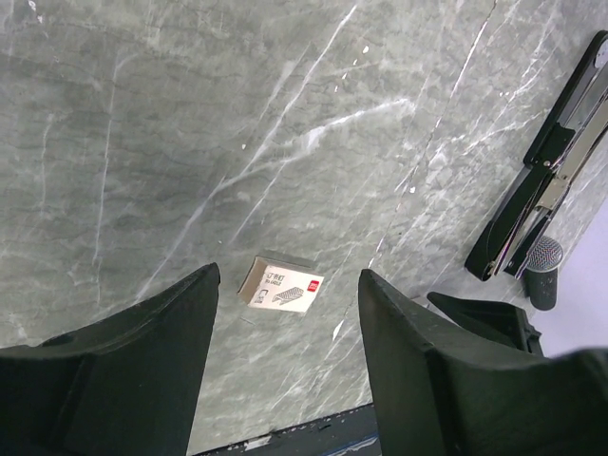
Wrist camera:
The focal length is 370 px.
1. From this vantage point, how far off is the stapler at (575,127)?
0.387 metres.
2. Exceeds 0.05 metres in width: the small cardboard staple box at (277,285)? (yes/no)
No.
